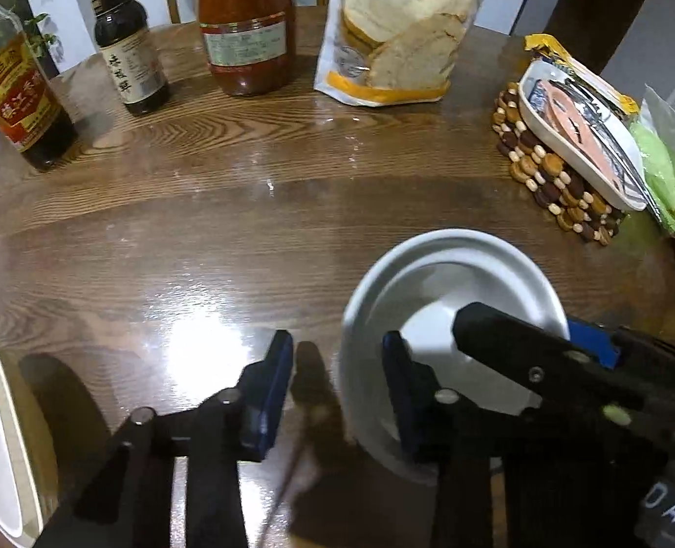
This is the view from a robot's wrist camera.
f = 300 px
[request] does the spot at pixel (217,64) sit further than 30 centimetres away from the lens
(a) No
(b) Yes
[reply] (a)
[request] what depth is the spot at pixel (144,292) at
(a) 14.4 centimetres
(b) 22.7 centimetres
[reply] (a)
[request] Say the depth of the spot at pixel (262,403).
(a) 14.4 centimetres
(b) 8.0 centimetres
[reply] (b)
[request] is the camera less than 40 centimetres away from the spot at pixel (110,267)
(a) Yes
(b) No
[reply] (a)
